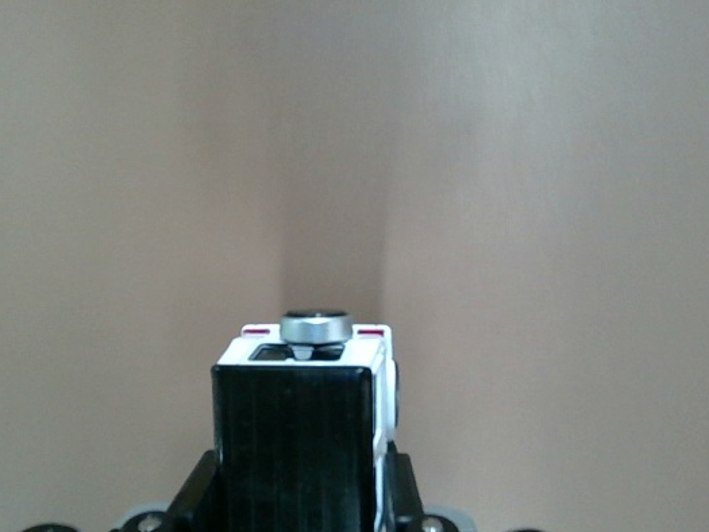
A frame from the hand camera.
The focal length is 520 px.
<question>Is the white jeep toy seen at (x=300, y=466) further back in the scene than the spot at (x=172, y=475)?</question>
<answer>no</answer>
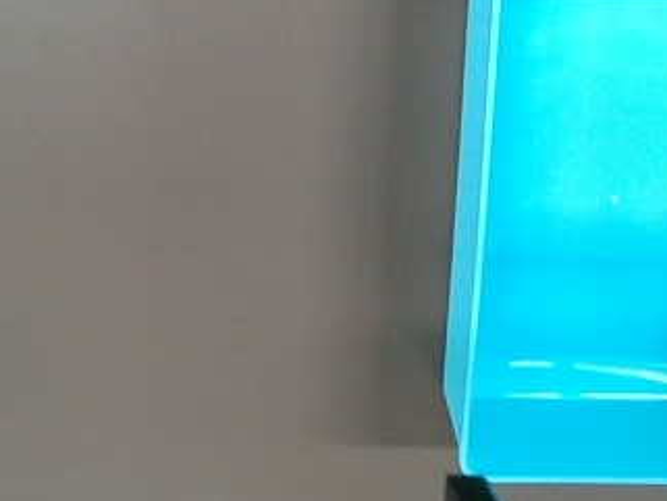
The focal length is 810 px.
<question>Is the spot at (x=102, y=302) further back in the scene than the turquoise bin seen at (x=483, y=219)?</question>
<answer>yes</answer>
